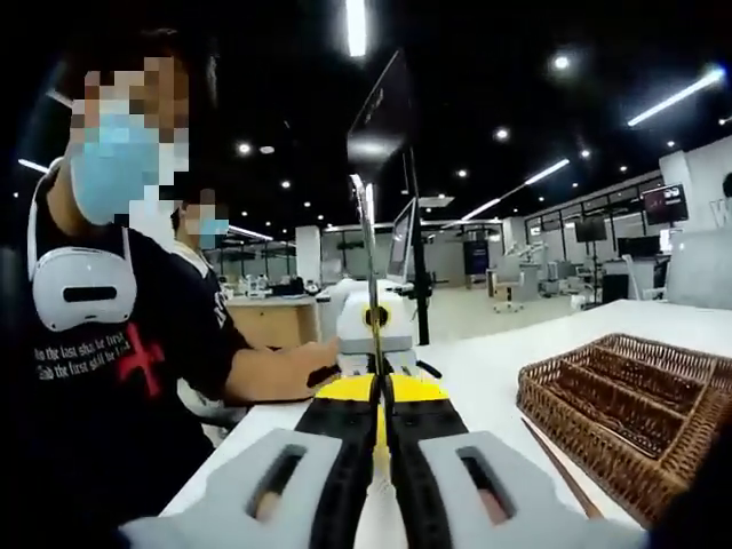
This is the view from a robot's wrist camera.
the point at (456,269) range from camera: 544.8 centimetres.
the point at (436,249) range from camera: 544.1 centimetres.
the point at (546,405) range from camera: 18.7 centimetres.
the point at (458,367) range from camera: 42.3 centimetres.
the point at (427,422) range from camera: 7.0 centimetres.
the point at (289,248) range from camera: 533.8 centimetres.
